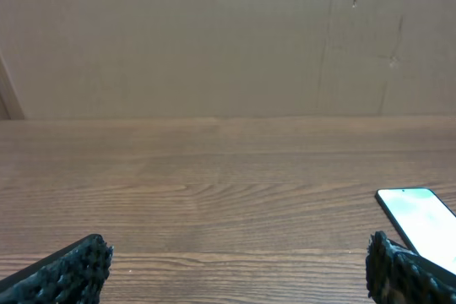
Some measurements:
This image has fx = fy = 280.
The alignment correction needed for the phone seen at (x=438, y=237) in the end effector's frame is 0.22 meters to the right and 0.15 meters down.
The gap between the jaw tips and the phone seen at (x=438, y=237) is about 0.31 meters.
